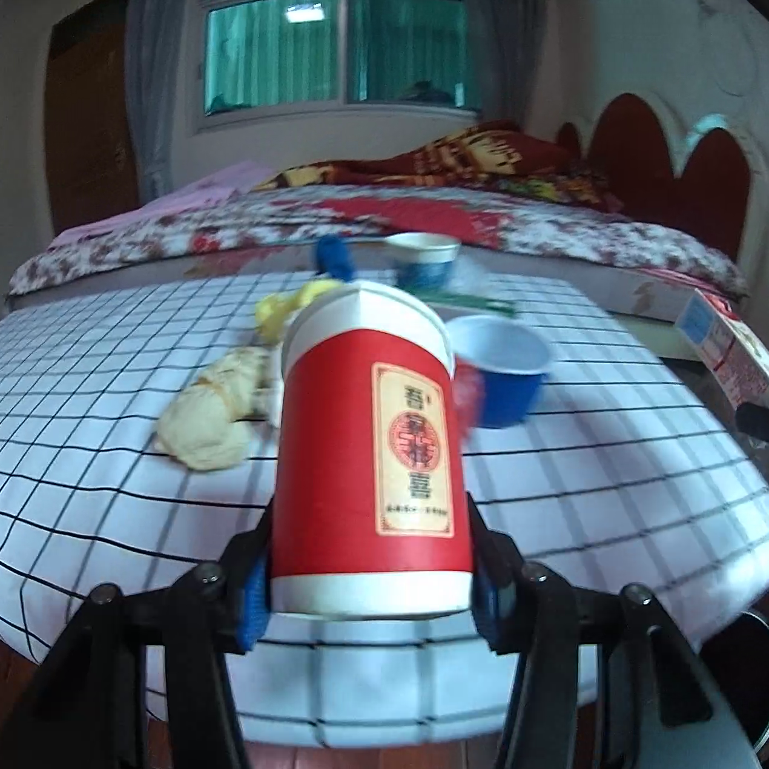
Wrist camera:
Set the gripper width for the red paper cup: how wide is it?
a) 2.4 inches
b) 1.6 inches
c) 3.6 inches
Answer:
b) 1.6 inches
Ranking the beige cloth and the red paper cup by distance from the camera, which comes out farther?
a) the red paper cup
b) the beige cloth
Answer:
b) the beige cloth
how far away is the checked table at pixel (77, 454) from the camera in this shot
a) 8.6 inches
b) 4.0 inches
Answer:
a) 8.6 inches
